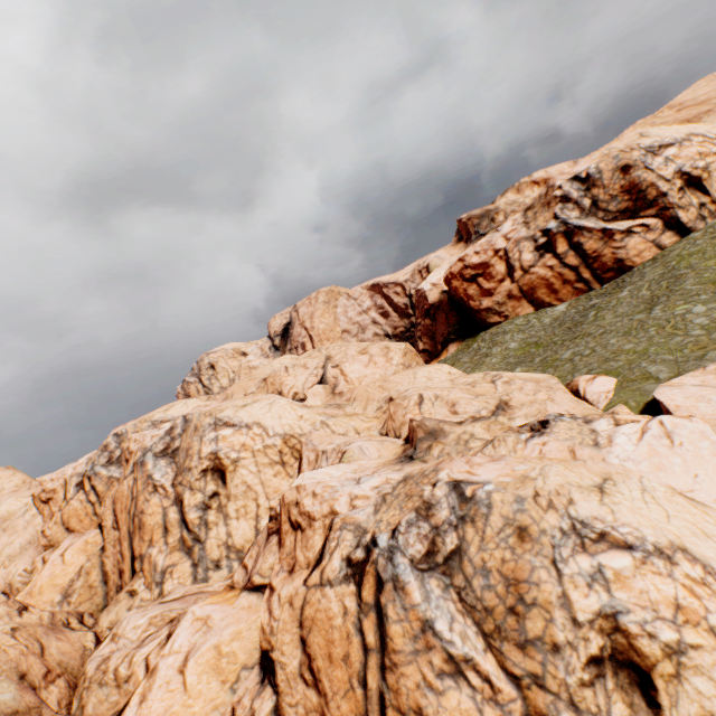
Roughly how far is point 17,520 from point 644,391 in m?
63.2

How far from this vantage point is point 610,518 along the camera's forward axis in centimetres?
912

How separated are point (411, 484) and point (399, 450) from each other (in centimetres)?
1143

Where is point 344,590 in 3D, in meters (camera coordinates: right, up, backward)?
(-0.44, -7.26, -11.20)

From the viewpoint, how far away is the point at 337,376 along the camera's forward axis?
154 ft

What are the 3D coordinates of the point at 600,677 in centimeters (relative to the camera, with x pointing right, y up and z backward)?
(512, -675, -757)

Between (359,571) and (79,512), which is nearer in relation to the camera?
(359,571)

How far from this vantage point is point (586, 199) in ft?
138

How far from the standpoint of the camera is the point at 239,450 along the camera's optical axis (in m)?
28.0

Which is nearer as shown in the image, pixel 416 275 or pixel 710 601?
pixel 710 601

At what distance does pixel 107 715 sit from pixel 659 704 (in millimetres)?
19730

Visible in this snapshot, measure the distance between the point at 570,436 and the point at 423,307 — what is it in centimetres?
4711

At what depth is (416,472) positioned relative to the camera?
13.7 m

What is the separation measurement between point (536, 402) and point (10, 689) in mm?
27942

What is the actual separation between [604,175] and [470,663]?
4979cm

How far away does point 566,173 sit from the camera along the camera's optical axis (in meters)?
44.9

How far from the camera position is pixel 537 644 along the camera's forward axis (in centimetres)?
802

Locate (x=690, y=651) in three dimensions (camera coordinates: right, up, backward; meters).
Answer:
(7.05, -6.22, -7.58)

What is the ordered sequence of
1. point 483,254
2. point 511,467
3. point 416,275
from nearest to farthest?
point 511,467
point 483,254
point 416,275

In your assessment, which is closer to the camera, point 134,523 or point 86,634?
point 86,634

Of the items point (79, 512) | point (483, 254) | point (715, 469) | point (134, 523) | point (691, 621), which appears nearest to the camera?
point (691, 621)

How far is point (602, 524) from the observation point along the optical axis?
906 cm

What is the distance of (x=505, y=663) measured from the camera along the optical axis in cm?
820
